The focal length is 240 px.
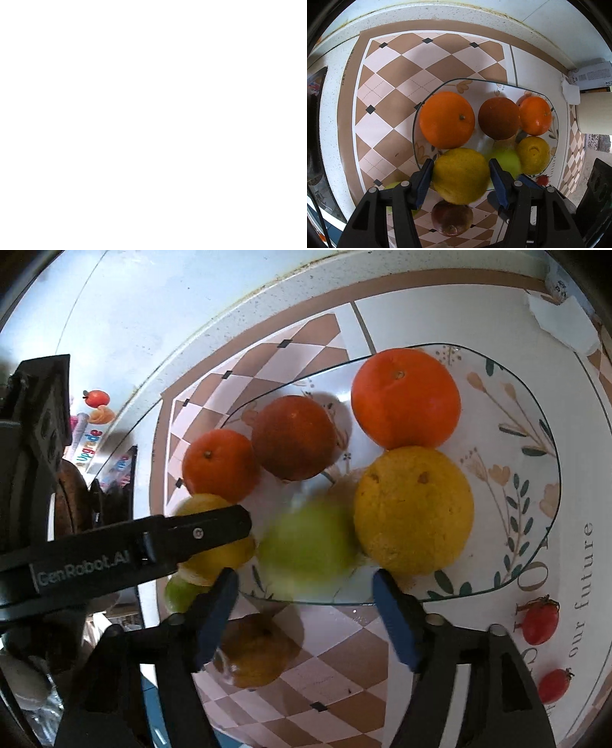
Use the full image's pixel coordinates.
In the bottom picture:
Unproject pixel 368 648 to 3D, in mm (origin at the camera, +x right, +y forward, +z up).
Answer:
(48, 152, -104)

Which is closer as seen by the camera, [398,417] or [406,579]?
[398,417]

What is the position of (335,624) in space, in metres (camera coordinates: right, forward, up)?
(0.024, 0.165, -0.087)

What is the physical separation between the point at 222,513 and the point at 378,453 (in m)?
0.107

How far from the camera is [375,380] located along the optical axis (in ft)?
0.346

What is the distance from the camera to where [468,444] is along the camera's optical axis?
122mm

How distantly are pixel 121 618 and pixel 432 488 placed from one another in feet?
2.032

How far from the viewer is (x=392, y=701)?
13.5 cm

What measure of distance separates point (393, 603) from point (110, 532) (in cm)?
10.6

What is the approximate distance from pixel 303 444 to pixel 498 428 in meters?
0.130

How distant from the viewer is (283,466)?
0.462 ft

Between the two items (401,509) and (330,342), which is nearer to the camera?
(401,509)

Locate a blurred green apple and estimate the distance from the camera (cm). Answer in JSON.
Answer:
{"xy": [308, 544], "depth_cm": 12.2}

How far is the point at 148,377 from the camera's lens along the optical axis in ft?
0.939

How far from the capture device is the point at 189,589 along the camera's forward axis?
18.8cm

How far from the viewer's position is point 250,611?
0.204 meters

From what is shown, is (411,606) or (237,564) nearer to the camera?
(411,606)

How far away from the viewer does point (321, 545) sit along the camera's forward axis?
121mm
